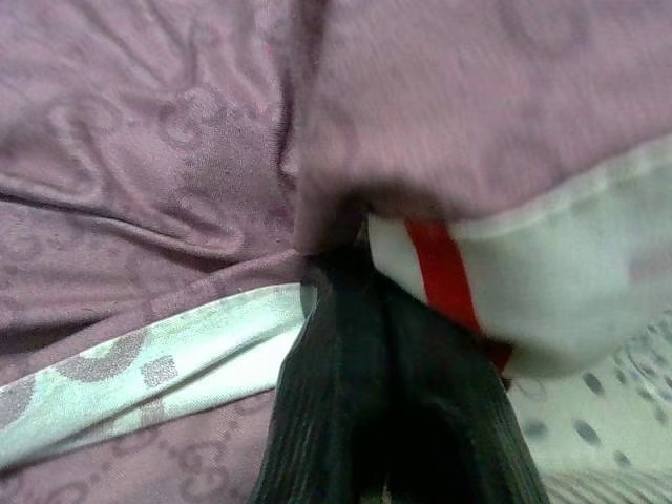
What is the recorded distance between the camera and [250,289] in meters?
0.102

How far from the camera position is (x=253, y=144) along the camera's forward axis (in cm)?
10.0

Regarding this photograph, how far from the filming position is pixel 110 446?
9.1 cm

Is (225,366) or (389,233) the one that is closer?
(389,233)

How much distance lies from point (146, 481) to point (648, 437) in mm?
153

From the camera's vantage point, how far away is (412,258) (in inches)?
2.52

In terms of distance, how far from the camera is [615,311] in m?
0.061

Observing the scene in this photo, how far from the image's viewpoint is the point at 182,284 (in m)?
0.102

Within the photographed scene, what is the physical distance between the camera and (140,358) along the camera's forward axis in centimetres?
9.3

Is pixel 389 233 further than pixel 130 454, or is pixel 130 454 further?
pixel 130 454

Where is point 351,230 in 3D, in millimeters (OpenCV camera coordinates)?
(3, -3, 77)

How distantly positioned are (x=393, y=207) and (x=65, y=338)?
79 mm

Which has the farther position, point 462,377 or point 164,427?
point 164,427

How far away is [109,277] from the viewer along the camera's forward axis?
101 millimetres

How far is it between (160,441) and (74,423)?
0.057ft

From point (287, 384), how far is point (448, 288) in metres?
0.027

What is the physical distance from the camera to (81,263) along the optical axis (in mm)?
100

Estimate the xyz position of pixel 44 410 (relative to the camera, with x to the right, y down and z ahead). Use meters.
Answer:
(-0.059, 0.033, 0.087)

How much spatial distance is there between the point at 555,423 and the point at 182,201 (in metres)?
0.134

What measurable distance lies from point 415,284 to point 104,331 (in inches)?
2.78

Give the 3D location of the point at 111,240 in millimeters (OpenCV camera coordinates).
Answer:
(-53, -2, 102)
